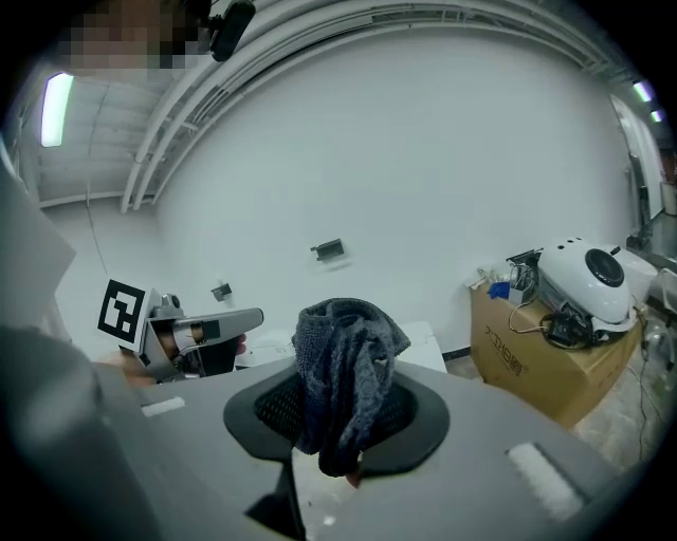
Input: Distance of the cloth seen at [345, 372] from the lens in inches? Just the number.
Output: 3.0
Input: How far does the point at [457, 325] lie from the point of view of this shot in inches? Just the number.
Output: 38.0
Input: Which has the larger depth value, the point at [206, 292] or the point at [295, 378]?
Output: point at [206, 292]
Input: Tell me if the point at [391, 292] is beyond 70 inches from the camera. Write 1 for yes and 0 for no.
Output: 0
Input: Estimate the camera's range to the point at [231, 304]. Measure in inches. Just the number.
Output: 55.6
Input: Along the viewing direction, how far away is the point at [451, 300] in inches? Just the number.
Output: 36.6
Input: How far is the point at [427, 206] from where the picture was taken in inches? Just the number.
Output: 32.2
